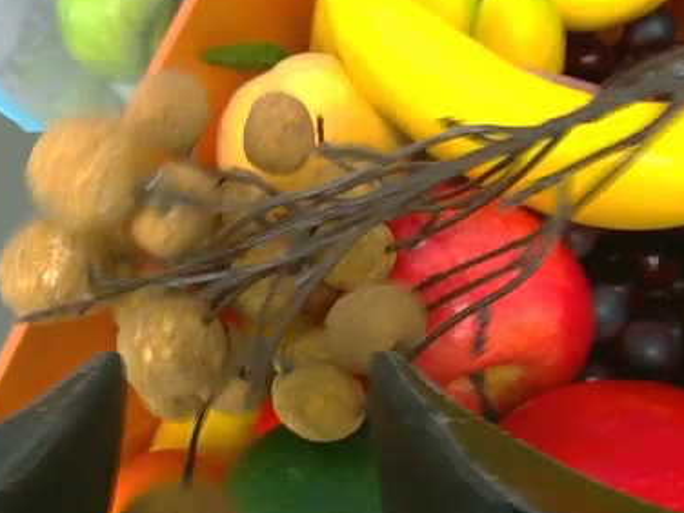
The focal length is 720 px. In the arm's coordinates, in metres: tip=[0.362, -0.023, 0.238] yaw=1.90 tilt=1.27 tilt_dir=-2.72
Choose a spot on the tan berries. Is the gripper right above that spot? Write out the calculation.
Tan berries: pixel (171, 346)
Where the gripper would land: (269, 384)
Gap right in the image ≈ -0.016 m
Gap up in the image ≈ 0.005 m
Image right, in the arm's axes = (cos(yaw), sin(yaw)) = (cos(1.90), sin(1.90)) = (-0.323, 0.946)
Image up, in the arm's axes = (-sin(yaw), cos(yaw)) = (-0.946, -0.323)
Move = gap right × image right + gap up × image up = -0.016 × (-0.323, 0.946) + 0.005 × (-0.946, -0.323) = (0.000, -0.017) m
Target = tip + move = (0.362, -0.023) + (0.000, -0.017) = (0.362, -0.040) m
Distance to move = √(0.000² + (-0.017)²) = 0.017 m
Lined up (within 0.02 m)? 0.017 < 0.02, so yes
